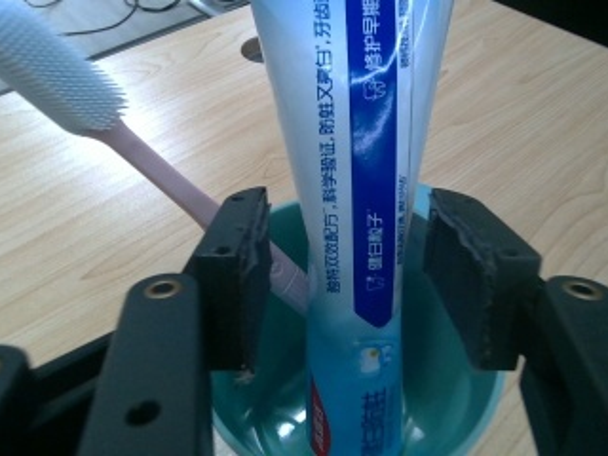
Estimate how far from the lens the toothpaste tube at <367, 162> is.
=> 0.095 m.
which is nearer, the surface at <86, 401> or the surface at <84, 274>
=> The surface at <86, 401>.
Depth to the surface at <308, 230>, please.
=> 0.094 m.
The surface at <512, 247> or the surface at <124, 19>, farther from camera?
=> The surface at <124, 19>.
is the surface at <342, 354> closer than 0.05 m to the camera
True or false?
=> False.
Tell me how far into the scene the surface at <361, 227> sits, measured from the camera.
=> 0.100 m.
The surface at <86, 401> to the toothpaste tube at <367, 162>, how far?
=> 0.072 m.
